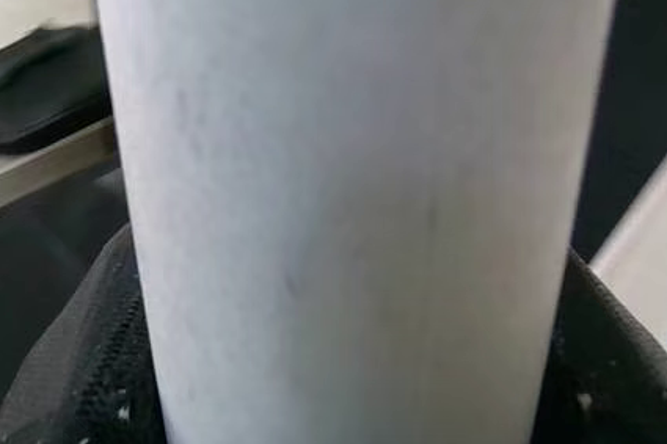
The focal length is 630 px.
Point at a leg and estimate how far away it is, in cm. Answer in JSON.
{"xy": [358, 113], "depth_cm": 5.3}
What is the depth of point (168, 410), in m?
0.062
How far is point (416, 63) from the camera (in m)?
0.052
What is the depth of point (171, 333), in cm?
5.8
